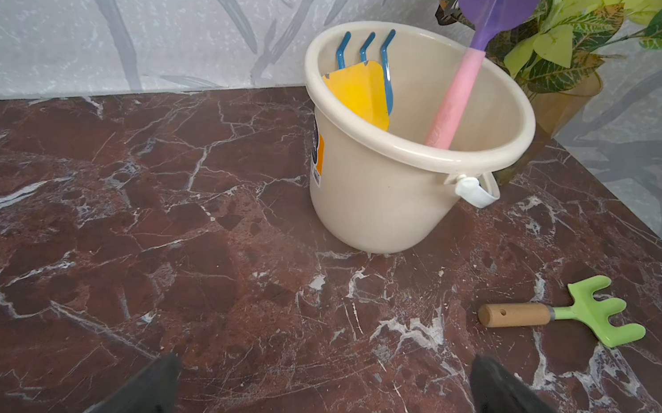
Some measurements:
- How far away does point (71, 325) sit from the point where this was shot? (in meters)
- The depth is 0.269 meters.
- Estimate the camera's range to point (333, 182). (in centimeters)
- The depth is 30.0 centimeters.
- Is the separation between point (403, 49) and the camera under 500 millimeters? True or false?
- true
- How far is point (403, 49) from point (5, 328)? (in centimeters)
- Somewhere around 47.8 centimeters.
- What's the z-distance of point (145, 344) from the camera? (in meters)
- 0.272 meters.
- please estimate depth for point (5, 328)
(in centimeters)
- The camera is 25.8 centimeters from point (5, 328).
